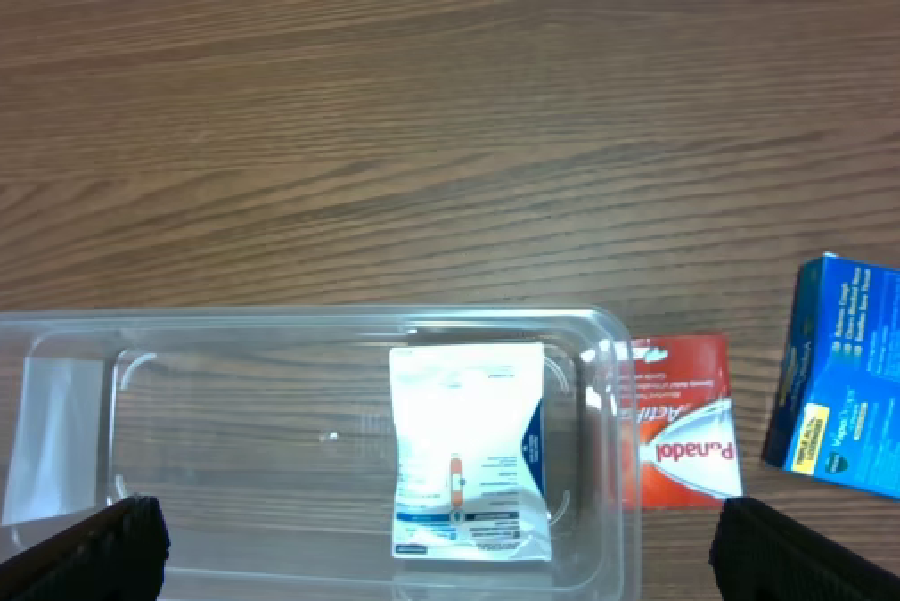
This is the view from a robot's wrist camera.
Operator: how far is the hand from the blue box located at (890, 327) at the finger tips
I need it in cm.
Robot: 29.4 cm
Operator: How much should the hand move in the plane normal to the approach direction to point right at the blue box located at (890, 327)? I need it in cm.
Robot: right 22.4 cm, down 4.9 cm
